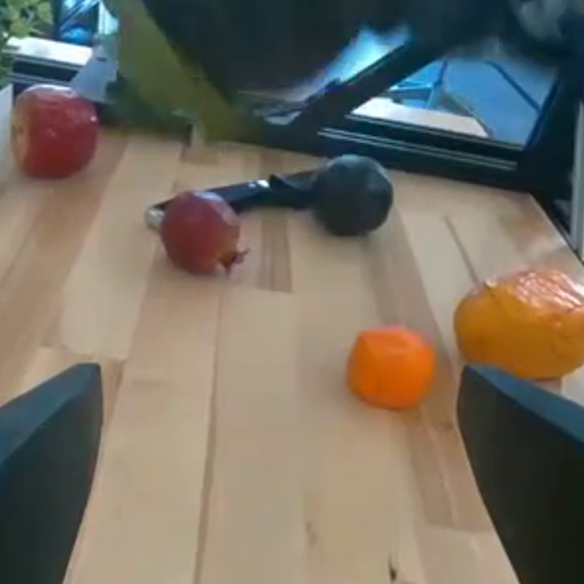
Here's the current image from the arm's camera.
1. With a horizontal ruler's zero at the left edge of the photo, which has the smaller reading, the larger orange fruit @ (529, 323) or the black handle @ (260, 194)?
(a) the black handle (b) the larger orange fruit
(a)
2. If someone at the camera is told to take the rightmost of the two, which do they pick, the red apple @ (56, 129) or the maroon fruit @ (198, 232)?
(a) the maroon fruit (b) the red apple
(a)
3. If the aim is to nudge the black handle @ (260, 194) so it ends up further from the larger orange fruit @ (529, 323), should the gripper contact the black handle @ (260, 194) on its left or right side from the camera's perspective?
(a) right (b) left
(a)
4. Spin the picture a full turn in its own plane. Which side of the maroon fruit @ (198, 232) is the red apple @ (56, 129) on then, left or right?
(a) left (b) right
(a)
